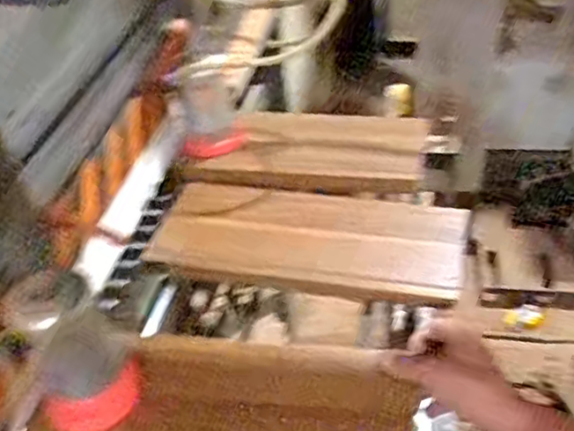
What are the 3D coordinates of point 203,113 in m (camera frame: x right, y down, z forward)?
(-0.116, -0.143, 0.915)

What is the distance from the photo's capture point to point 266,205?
0.781m

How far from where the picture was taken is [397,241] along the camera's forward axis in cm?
70.0

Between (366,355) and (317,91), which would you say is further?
(317,91)

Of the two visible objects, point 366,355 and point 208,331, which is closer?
point 366,355

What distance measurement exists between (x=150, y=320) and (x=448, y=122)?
0.570m

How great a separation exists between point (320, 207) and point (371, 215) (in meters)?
0.066

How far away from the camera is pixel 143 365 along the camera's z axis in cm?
60.1

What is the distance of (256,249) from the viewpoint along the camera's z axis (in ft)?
2.387

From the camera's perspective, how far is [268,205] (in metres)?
0.781

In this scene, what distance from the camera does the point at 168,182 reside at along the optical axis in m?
0.843

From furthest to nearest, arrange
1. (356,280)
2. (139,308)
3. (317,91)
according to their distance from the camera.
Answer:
(317,91), (139,308), (356,280)

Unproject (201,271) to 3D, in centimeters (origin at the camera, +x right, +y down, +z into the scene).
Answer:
(-9.6, 6.3, 72.1)

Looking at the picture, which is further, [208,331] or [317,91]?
[317,91]

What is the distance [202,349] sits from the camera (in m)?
0.629

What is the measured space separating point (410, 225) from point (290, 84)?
0.465 m

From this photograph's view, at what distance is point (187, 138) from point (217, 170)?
70 mm

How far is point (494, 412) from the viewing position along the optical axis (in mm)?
510

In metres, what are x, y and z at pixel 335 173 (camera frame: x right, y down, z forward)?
(0.063, -0.054, 0.827)

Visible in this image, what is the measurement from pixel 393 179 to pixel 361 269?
0.534 ft

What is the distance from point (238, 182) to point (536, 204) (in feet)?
1.273

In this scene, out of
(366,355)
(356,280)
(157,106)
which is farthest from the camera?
(157,106)

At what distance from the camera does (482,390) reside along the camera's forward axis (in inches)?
20.20
